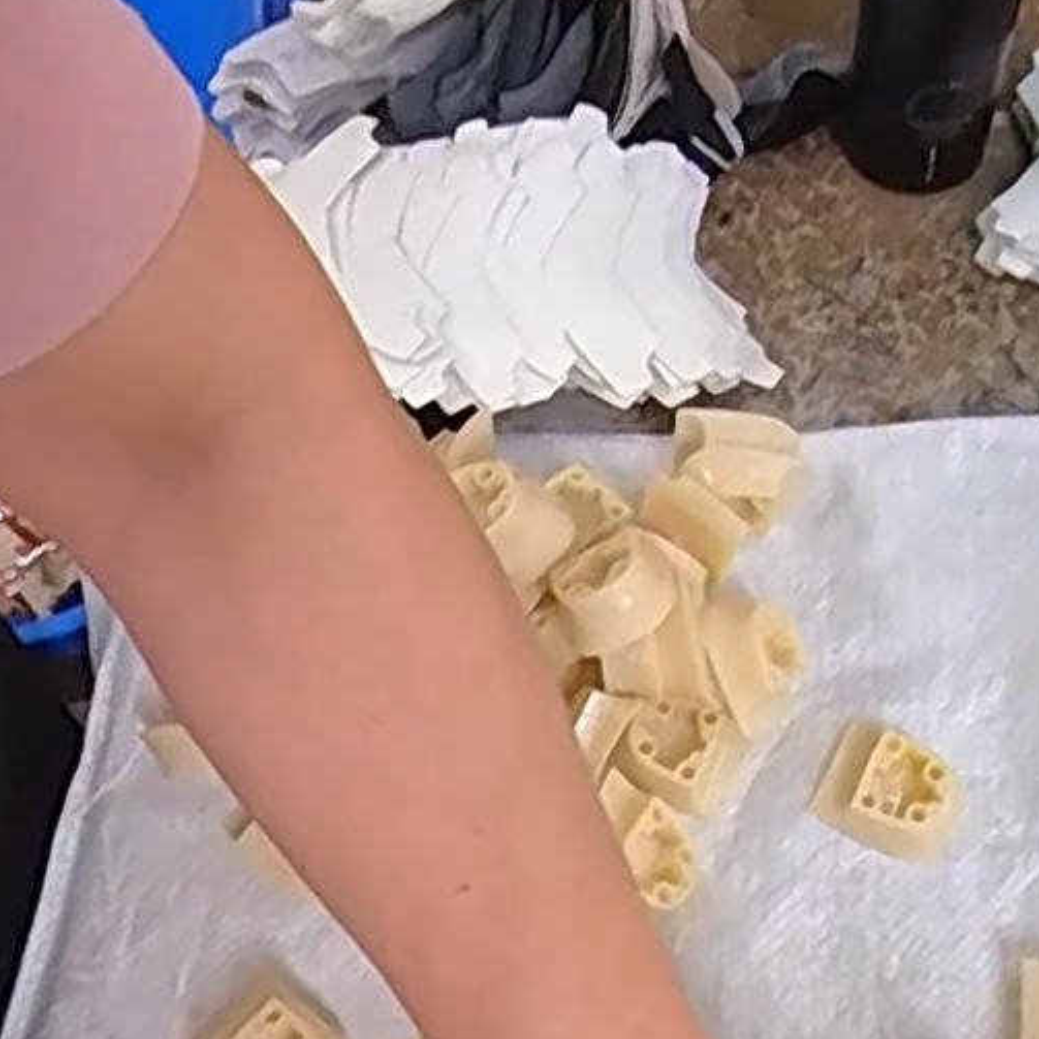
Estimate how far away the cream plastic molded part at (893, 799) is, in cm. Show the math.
Endpoints: (827, 760), (953, 823)
Actual span ≈ 4.7 cm
Span in the image = √((953 - 827)² + (823 - 760)²) = 141 px
Focal length ≈ 1350 px
Distance from the camera = focal length × actual span / span in the image = 1350 × 4.7 / 141 = 45.0 cm
